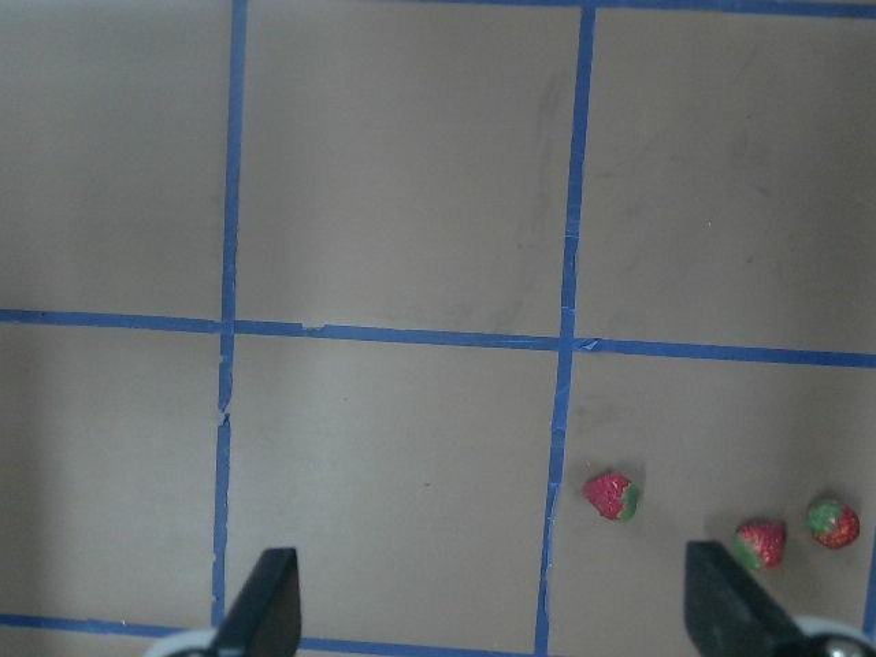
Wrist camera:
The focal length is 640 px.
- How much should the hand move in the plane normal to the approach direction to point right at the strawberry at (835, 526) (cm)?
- Right by 25.2 cm / down by 10.2 cm
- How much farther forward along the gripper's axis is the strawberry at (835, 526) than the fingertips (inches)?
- 10.2 in
